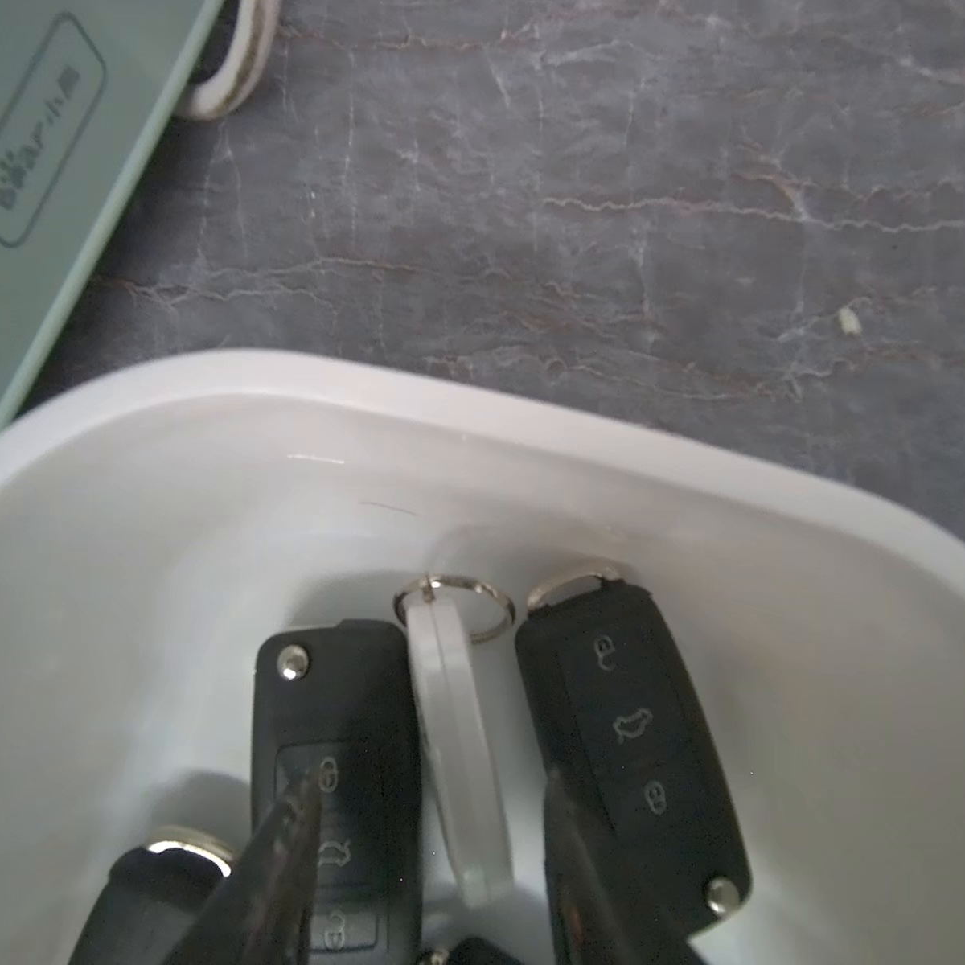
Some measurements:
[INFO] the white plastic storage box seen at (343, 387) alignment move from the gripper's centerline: left: 0 inches, then up: 3 inches
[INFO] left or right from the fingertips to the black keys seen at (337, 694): left
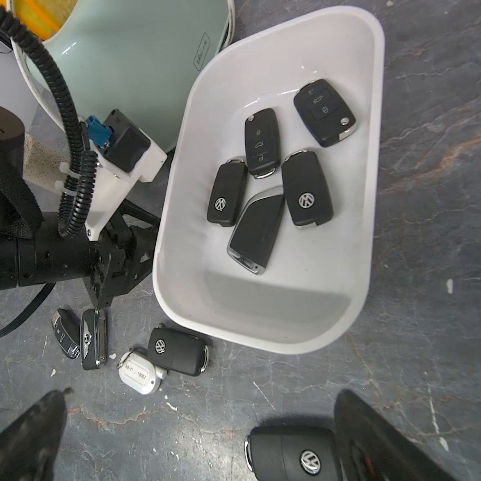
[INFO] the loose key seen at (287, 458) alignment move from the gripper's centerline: right: 2 inches, then down: 5 inches
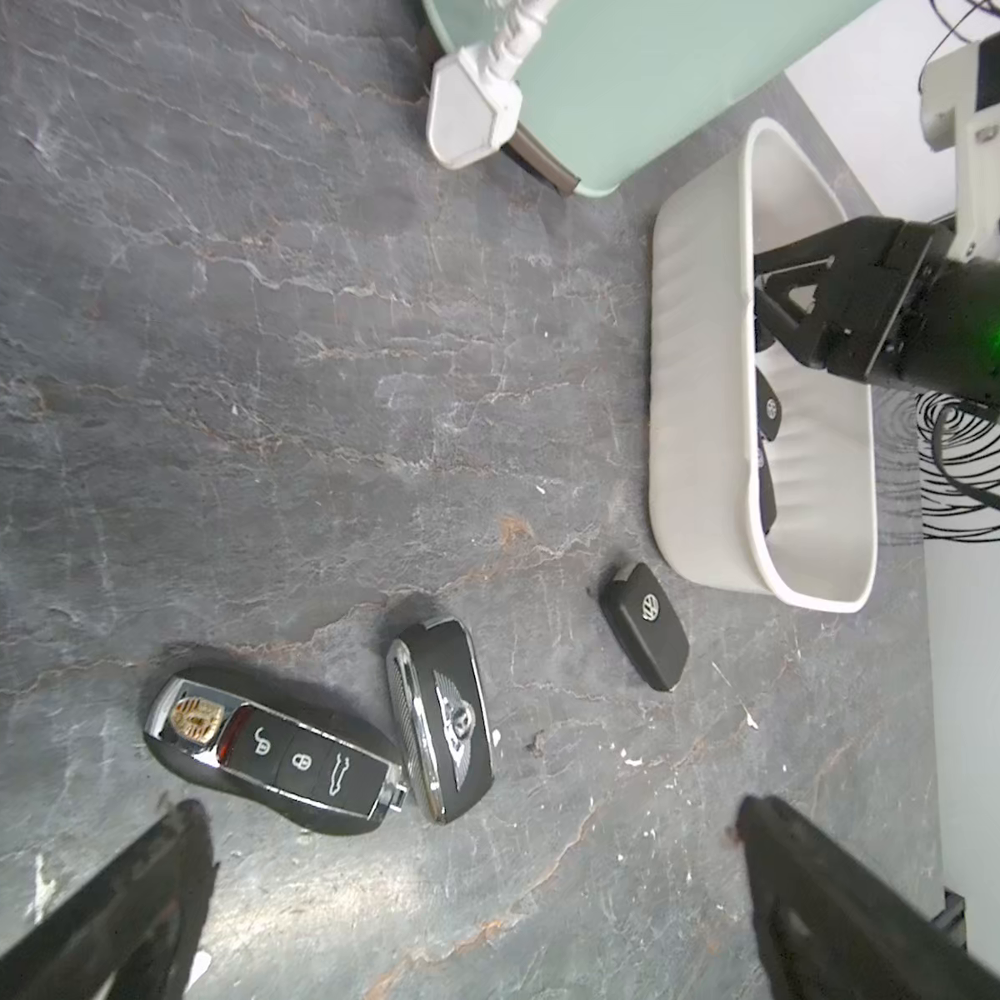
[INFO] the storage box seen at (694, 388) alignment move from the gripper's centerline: right: 4 inches, then up: 0 inches
